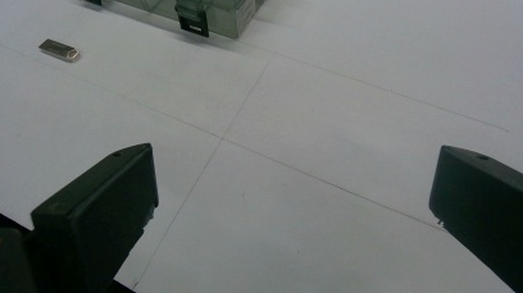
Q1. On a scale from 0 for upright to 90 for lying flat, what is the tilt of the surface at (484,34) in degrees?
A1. 90

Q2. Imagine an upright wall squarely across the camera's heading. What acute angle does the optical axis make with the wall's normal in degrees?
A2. 64

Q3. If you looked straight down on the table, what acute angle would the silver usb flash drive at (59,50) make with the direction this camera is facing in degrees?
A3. 63

